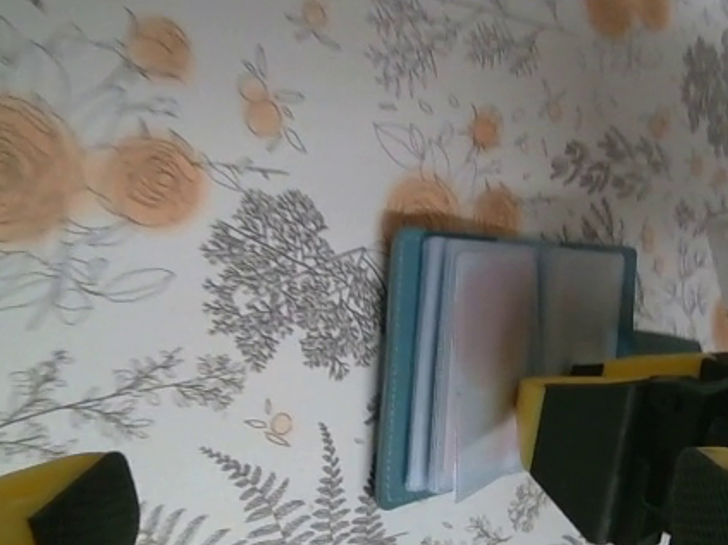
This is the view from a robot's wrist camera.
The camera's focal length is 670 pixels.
Question: Estimate the camera's range to the spot at pixel (394, 107).
[a] 0.127 m [b] 0.251 m
Answer: [b]

Question: Which lies at the greater depth: the spot at pixel (252, 239) or the card holder @ (503, 375)?
[a] the spot at pixel (252, 239) [b] the card holder @ (503, 375)
Answer: [b]

Question: How far does the camera sit from the spot at pixel (410, 169)?
[a] 0.560 m [b] 0.257 m [c] 0.054 m [d] 0.118 m
Answer: [b]

Question: Measured from the camera, is the spot at pixel (515, 490) farther than the spot at pixel (83, 525)?
[a] No [b] Yes
Answer: [b]

Question: Report the depth value at the spot at pixel (221, 312).
[a] 0.369 m [b] 0.073 m [c] 0.215 m [d] 0.125 m
Answer: [c]

